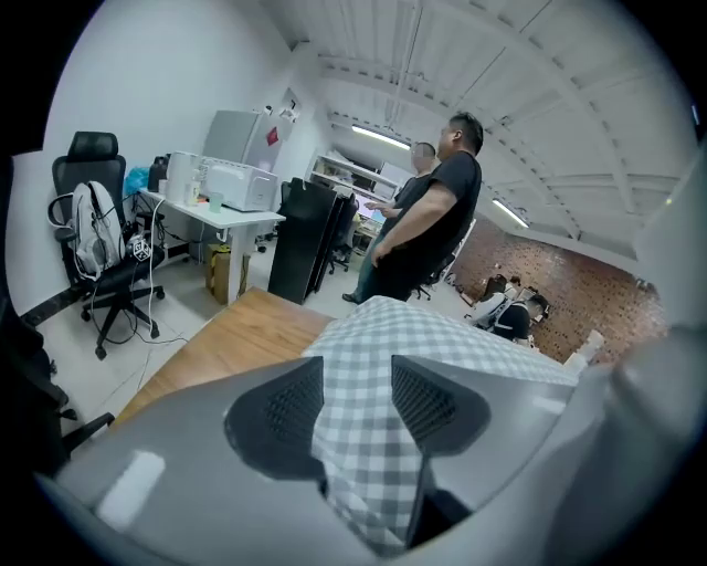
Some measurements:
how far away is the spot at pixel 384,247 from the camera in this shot Approx. 641 millimetres.
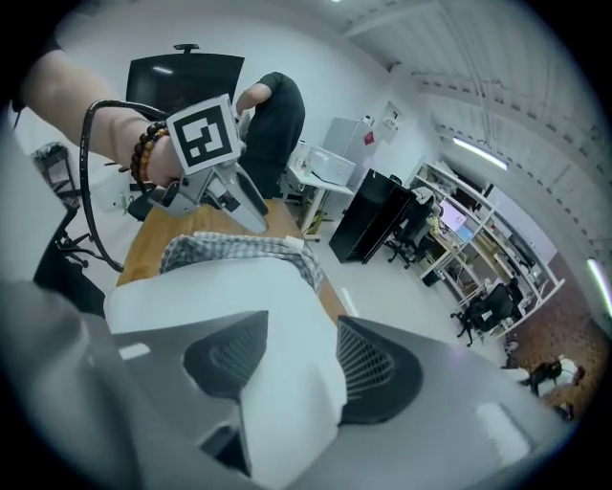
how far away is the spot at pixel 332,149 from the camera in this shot Approx. 1714 millimetres.
